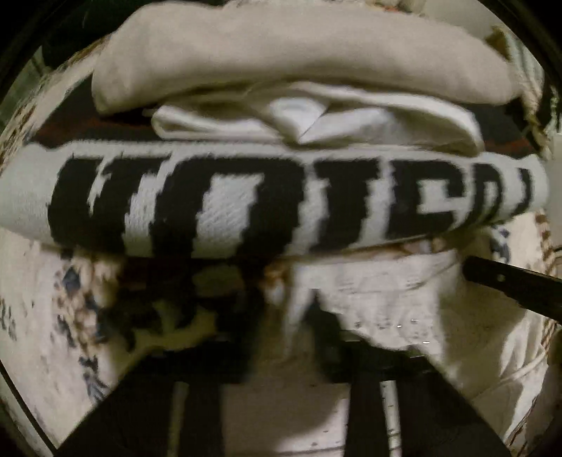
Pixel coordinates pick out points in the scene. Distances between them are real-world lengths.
Please determine how far apart the spot at (165, 196) and the spot at (101, 191) are. Roughly is fine. Answer: roughly 4 centimeters
Is the spot at (165, 196) less than 20 centimeters out from the lens? Answer: yes
In this picture, how far from the camera is the spot at (101, 191)? Roughly is fine. Answer: roughly 8 centimeters
Quick one: depth of the spot at (389, 313)? Roughly is fine. Answer: roughly 12 centimeters
depth of the spot at (137, 211)
Roughly is fine. Answer: roughly 8 centimeters
Quick check: how far is the spot at (137, 211) from the spot at (195, 225)? Roughly is fine. Answer: roughly 3 centimeters
